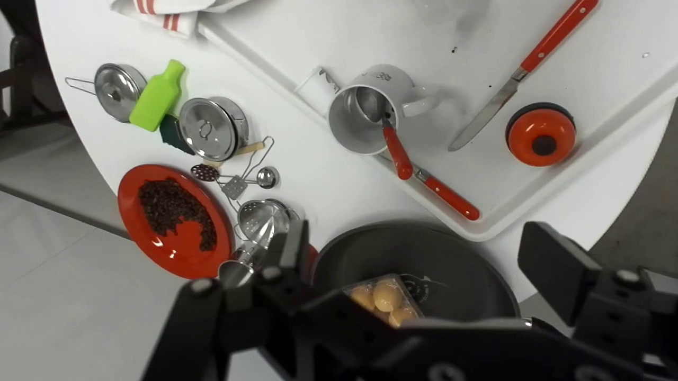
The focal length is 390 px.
(1) Looking at this photo, what's the depth of the pan at x=451, y=256?
Solution: 587 millimeters
(2) What distance separates point x=83, y=319 from the camera?
Solution: 924 millimeters
(3) What's farther from the viewpoint: the spoon at x=393, y=142 or the red-handled utensil at x=451, y=198?
Solution: the red-handled utensil
(4) Is point x=324, y=131 nearer the camera than point x=616, y=328, or is it the reverse?
Solution: point x=616, y=328
(5) The spoon at x=393, y=142 is how far from the pan at x=451, y=256?
Solution: 271 millimeters
(6) Report the depth value at point x=251, y=70.
Solution: 526 millimeters
(7) camera to point x=128, y=285 distance pls
Solution: 998 millimeters
(8) Say whether point x=209, y=115 sits closer to the lens than point x=452, y=100 does.
Solution: no
